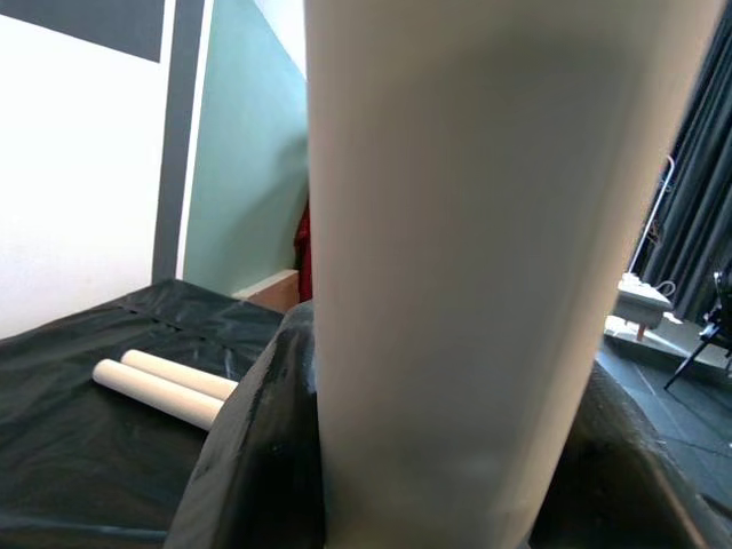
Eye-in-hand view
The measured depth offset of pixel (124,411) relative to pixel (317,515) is 0.377 m.
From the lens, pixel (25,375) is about 0.458 m away.
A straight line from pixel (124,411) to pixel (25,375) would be 0.114 m long.
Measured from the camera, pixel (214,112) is 0.834 m away.
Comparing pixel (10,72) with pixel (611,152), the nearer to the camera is pixel (611,152).
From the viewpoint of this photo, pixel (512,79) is 0.044 m away.
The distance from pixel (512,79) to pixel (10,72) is 0.596 m.
